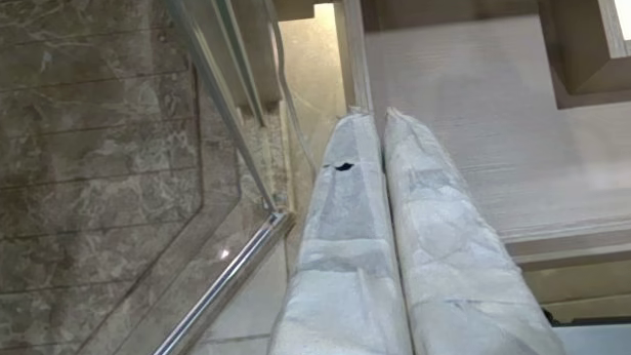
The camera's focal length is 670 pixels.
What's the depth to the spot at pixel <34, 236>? Approximately 981 millimetres
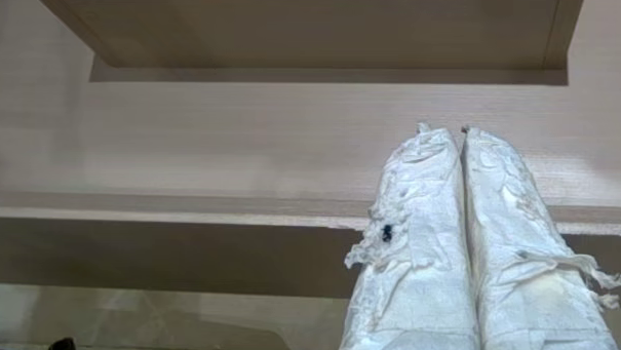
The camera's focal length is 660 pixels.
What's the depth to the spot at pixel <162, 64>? Approximately 617 millimetres
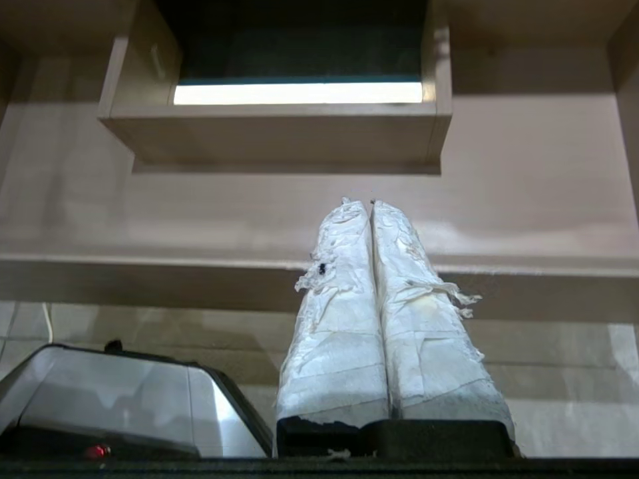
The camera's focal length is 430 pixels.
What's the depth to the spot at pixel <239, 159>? Approximately 580 millimetres
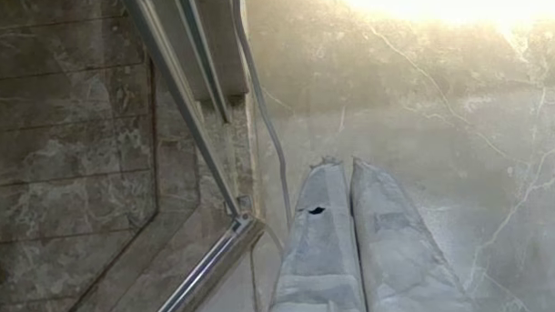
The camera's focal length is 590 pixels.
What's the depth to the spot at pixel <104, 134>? Approximately 820 millimetres
